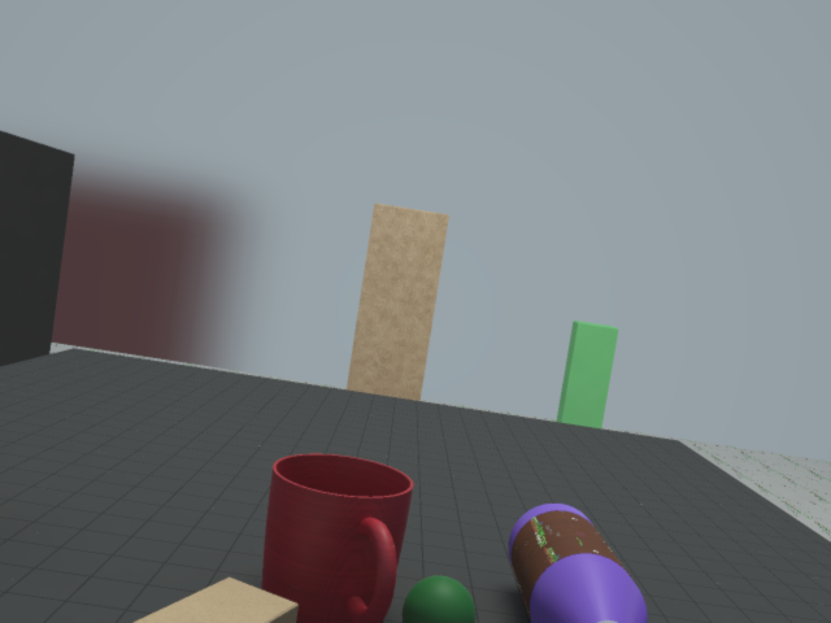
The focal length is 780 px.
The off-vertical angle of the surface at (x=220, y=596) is 90°.
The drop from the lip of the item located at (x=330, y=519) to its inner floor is 8 cm.
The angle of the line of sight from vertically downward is 86°.
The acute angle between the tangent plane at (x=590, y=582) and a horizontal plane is 34°.
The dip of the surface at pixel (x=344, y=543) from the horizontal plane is 88°.
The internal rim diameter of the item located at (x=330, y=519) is 8 cm.
